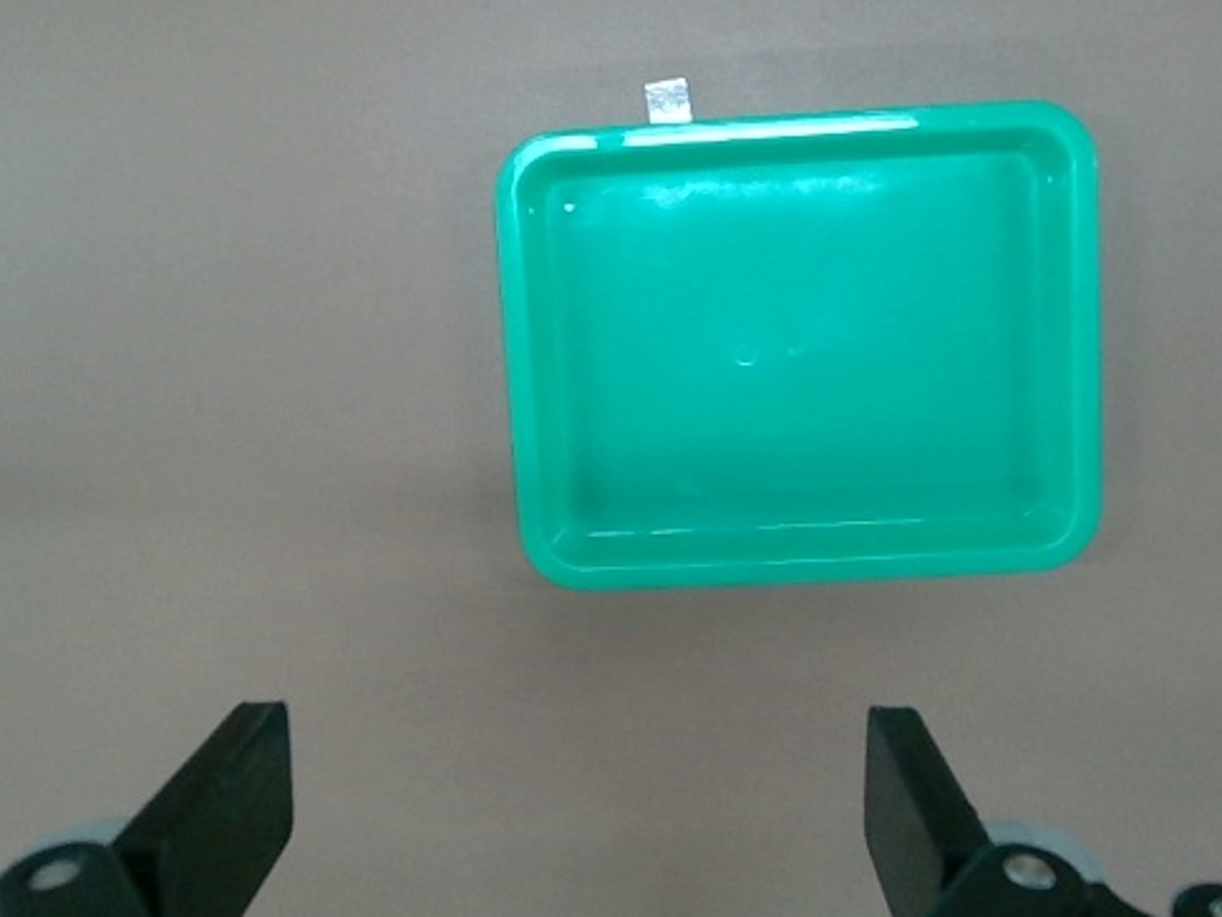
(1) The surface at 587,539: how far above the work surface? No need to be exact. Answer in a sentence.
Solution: Relative to the work surface, the height of the surface at 587,539 is 0.02 m.
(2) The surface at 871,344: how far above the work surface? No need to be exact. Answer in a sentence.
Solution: Measured up from the work surface, the surface at 871,344 is at 0.00 m.
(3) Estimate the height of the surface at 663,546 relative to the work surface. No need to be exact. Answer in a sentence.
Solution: The surface at 663,546 is 0.02 m above the work surface.
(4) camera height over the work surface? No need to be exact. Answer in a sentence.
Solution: The lens's height over the work surface is 0.58 m.
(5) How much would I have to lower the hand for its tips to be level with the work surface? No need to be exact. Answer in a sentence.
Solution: To bring its tips level with the work surface, the hand must descend 0.42 m.
